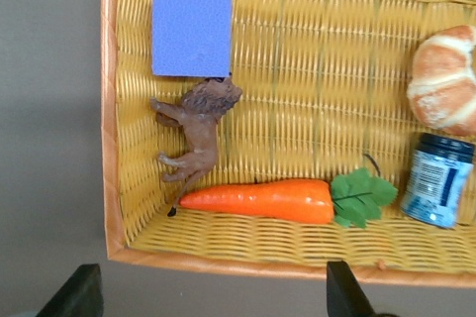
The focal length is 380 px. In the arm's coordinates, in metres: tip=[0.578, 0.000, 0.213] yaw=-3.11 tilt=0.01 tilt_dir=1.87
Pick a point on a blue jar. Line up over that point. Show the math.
Blue jar: pixel (438, 180)
Going straight down, the gripper lands at: (227, 163)
Offset right in the image ~ 0.187 m
Offset up in the image ~ -0.011 m
Image right, in the arm's axes = (cos(yaw), sin(yaw)) = (cos(-3.11), sin(-3.11)) = (-1.000, -0.032)
Image up, in the arm's axes = (-sin(yaw), cos(yaw)) = (0.032, -1.000)
Move = offset right * image right + offset up * image up = 0.187 * (-1.000, -0.032) + (-0.011) * (0.032, -1.000) = (-0.187, 0.005) m
New position = tip + move = (0.578, 0.000) + (-0.187, 0.005) = (0.391, 0.005) m
Distance to move = sqrt((-0.187)**2 + 0.005**2) = 0.187 m
Lined up before moving (within 0.02 m)? 0.187 >= 0.02, so no
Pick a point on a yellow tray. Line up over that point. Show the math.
Yellow tray: pixel (115, 86)
Going straight down, the gripper lands at: (227, 163)
Offset right in the image ~ -0.085 m
Offset up in the image ~ 0.077 m
Image right, in the arm's axes = (cos(yaw), sin(yaw)) = (cos(-3.11), sin(-3.11)) = (-1.000, -0.032)
Image up, in the arm's axes = (-sin(yaw), cos(yaw)) = (0.032, -1.000)
Move = offset right * image right + offset up * image up = -0.085 * (-1.000, -0.032) + 0.077 * (0.032, -1.000) = (0.087, -0.074) m
New position = tip + move = (0.578, 0.000) + (0.087, -0.074) = (0.665, -0.074) m
Distance to move = sqrt(0.087**2 + (-0.074)**2) = 0.114 m
Lined up before moving (within 0.02 m)? 0.114 >= 0.02, so no
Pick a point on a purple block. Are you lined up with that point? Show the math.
Purple block: pixel (190, 34)
Going straight down, the gripper lands at: (227, 163)
Offset right in the image ~ -0.024 m
Offset up in the image ~ 0.115 m
Image right, in the arm's axes = (cos(yaw), sin(yaw)) = (cos(-3.11), sin(-3.11)) = (-1.000, -0.032)
Image up, in the arm's axes = (-sin(yaw), cos(yaw)) = (0.032, -1.000)
Move = offset right * image right + offset up * image up = -0.024 * (-1.000, -0.032) + 0.115 * (0.032, -1.000) = (0.028, -0.114) m
New position = tip + move = (0.578, 0.000) + (0.028, -0.114) = (0.606, -0.114) m
Distance to move = sqrt(0.028**2 + (-0.114)**2) = 0.117 m
Lined up (within 0.02 m)? 0.117 >= 0.02, so no
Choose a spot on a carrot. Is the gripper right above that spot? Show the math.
Carrot: pixel (263, 198)
Going straight down, the gripper lands at: (227, 163)
Offset right in the image ~ 0.033 m
Offset up in the image ~ -0.028 m
Image right, in the arm's axes = (cos(yaw), sin(yaw)) = (cos(-3.11), sin(-3.11)) = (-1.000, -0.032)
Image up, in the arm's axes = (-sin(yaw), cos(yaw)) = (0.032, -1.000)
Move = offset right * image right + offset up * image up = 0.033 * (-1.000, -0.032) + (-0.028) * (0.032, -1.000) = (-0.034, 0.027) m
New position = tip + move = (0.578, 0.000) + (-0.034, 0.027) = (0.544, 0.027) m
Distance to move = sqrt((-0.034)**2 + 0.027**2) = 0.043 m
Lined up (within 0.02 m)? 0.043 >= 0.02, so no
